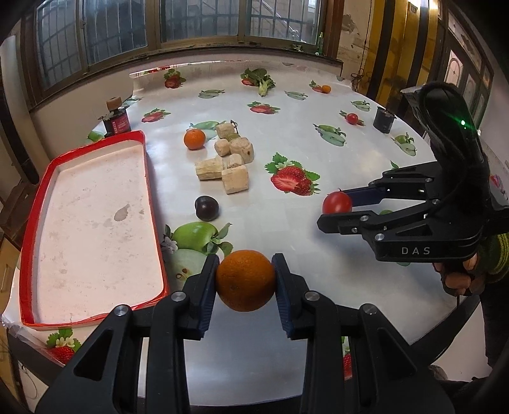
Query: Is the dark plum's center x pixel coordinate less than the small tomato at <352, 118>'s?
Result: yes
Query: To crop this photo so the dark cup is cut out but the cork lid stays in, which side should be trimmed: left or right?
Result: right
Query: Suppose the image is rotated 180 degrees. Which of the dark plum or the cork lid would end up nearer the bottom edge?
Result: the cork lid
Query: If the dark plum is pushed straight away from the dark cup, which way does the dark plum slide in the image, left or right?
Result: left
Query: In a mirror-image copy of the picture, is the cork lid farther left than the tiny orange at <326, 88>?
Result: no
Query: At a constant speed, which of the dark plum or the tiny orange at <326, 88> would the camera reach sooner if heading straight for it?
Result: the dark plum
